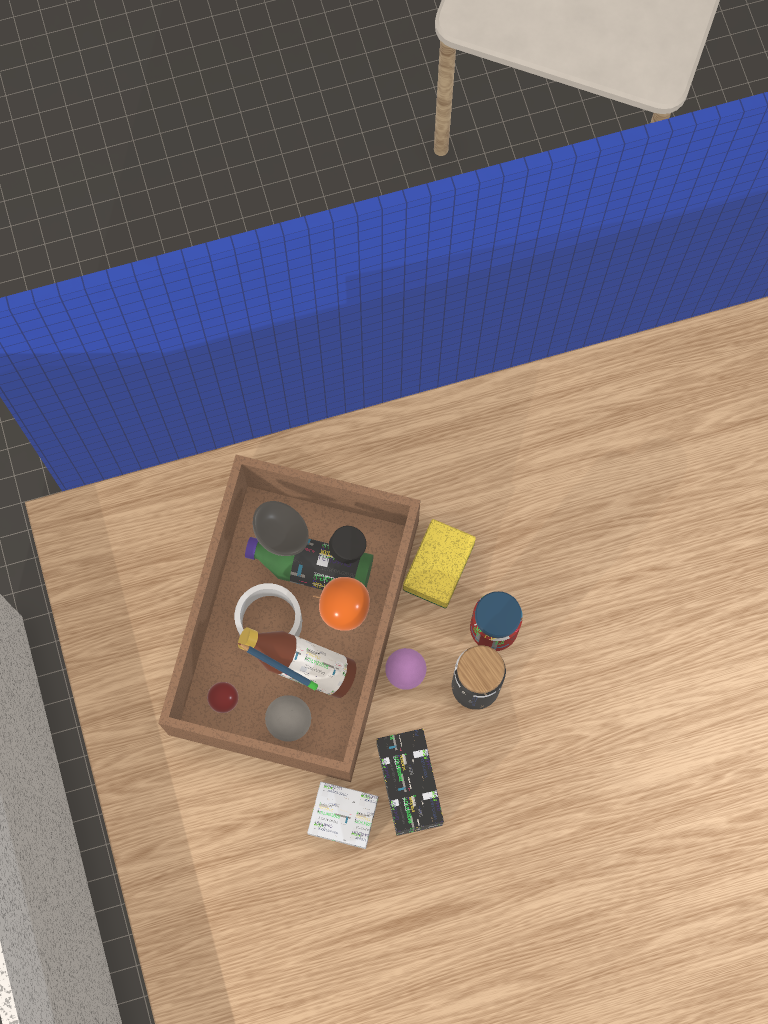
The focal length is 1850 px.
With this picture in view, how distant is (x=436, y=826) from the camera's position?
2.503 meters

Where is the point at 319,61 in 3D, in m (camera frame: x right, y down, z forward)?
(-0.125, -0.871, 3.570)

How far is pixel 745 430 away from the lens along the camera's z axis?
8.708 ft

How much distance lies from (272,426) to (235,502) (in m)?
0.766

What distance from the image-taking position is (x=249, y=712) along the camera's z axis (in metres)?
2.551

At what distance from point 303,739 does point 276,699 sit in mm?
74

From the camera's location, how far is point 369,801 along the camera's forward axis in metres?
2.495

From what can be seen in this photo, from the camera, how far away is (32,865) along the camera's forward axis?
8.803ft

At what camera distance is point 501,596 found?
8.160ft

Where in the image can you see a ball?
(405, 668)

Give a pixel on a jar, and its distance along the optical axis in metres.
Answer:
(478, 677), 2.415 metres

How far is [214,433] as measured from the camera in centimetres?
324.7

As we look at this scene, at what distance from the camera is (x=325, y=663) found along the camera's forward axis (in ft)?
8.179

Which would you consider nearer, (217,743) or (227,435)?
(217,743)

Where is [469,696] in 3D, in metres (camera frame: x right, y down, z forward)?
(0.113, 0.245, 2.451)

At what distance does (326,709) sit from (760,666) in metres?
0.606

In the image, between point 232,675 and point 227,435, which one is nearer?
point 232,675

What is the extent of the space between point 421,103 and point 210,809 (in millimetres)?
1603

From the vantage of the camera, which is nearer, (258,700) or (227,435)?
(258,700)
